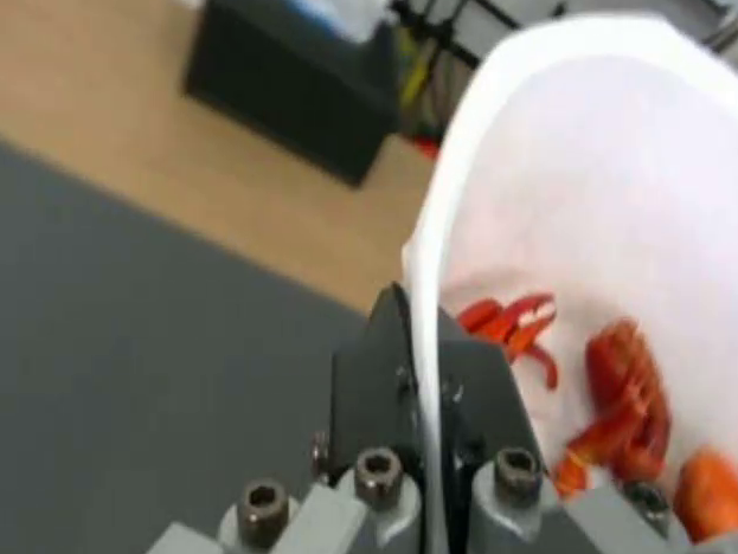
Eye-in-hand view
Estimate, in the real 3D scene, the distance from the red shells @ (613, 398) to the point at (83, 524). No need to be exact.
Close to 30 cm.
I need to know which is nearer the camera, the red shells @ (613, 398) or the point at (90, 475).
The red shells @ (613, 398) is closest.
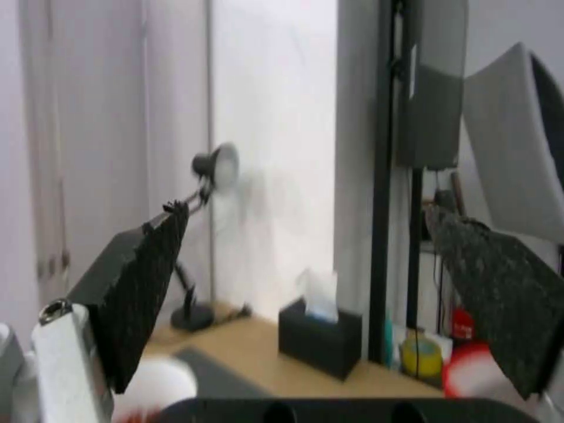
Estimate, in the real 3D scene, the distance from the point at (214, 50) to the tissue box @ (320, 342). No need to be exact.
Close to 86 cm.
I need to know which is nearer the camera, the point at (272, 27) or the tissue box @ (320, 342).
The tissue box @ (320, 342) is closest.
